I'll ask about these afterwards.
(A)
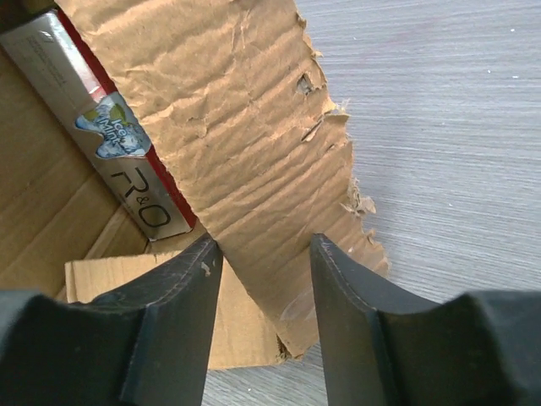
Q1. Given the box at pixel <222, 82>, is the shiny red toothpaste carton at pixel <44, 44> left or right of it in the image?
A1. Left.

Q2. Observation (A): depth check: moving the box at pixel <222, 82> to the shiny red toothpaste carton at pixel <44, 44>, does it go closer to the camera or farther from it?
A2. Farther.

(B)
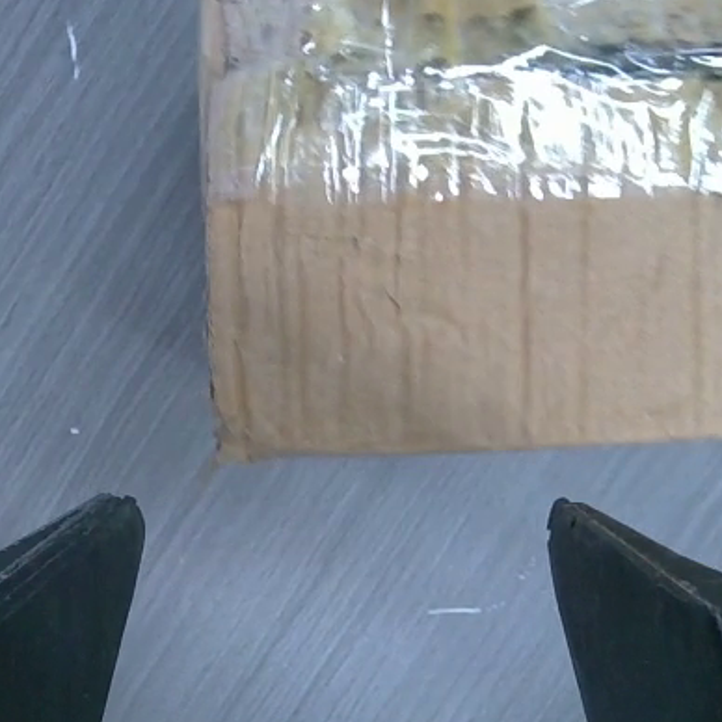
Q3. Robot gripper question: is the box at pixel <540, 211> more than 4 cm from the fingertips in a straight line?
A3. Yes.

